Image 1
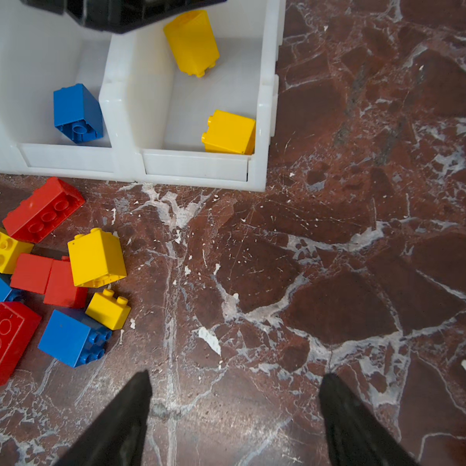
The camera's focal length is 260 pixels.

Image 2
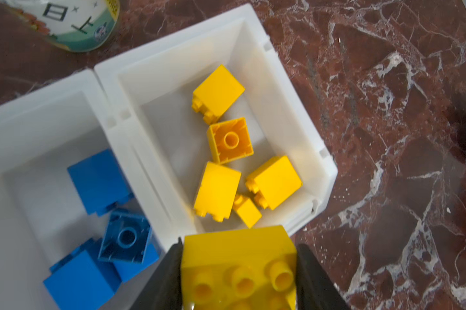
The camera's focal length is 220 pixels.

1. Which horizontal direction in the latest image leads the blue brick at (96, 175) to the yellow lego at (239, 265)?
right
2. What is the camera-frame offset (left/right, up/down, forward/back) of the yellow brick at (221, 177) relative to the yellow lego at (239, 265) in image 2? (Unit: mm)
left 16 millimetres / up 9 millimetres / forward 110 millimetres
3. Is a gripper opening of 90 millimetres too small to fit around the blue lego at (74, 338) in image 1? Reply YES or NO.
NO
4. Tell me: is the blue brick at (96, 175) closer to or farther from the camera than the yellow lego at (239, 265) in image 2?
farther
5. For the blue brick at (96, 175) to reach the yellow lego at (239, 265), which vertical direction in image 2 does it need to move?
down
